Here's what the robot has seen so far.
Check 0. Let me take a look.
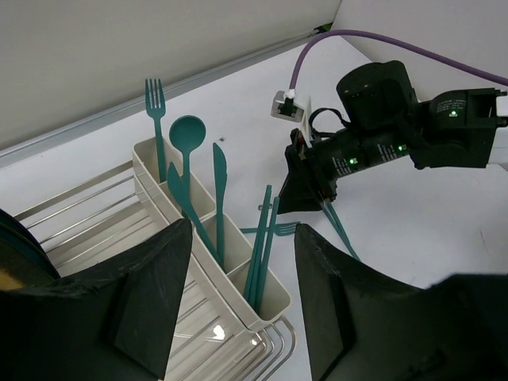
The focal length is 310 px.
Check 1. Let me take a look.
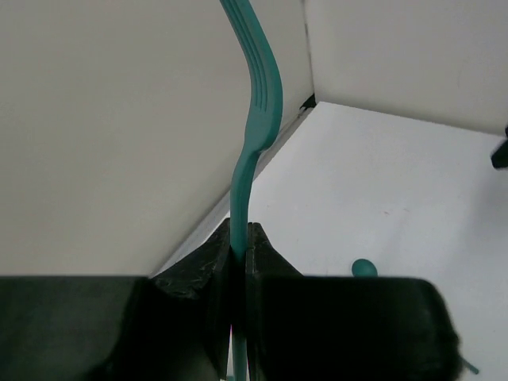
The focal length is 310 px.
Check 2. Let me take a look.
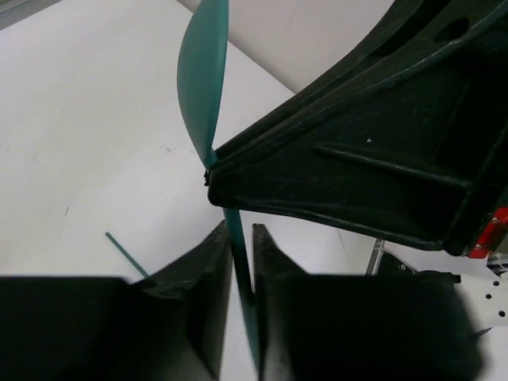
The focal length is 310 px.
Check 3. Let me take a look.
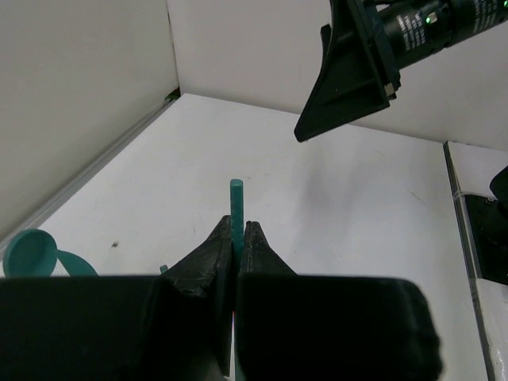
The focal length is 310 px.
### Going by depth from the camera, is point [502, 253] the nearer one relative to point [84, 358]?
Nope

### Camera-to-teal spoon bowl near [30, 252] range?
9.3 inches from the camera.

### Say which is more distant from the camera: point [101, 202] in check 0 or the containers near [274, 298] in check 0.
Farther: point [101, 202] in check 0

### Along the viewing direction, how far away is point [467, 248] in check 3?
Its depth is about 20.7 inches.

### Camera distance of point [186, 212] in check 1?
It's 25.9 inches away.

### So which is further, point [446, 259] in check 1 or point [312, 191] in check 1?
Looks like point [312, 191] in check 1.

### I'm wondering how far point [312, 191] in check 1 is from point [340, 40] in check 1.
Somewhere around 14.6 inches.

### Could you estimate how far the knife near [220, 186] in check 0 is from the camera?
Maybe 13.0 inches.

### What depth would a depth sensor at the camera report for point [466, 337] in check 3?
The camera is 16.4 inches from point [466, 337] in check 3.

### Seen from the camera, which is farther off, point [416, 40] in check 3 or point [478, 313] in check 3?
That would be point [478, 313] in check 3.

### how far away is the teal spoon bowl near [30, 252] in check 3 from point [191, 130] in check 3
Approximately 22.1 inches.

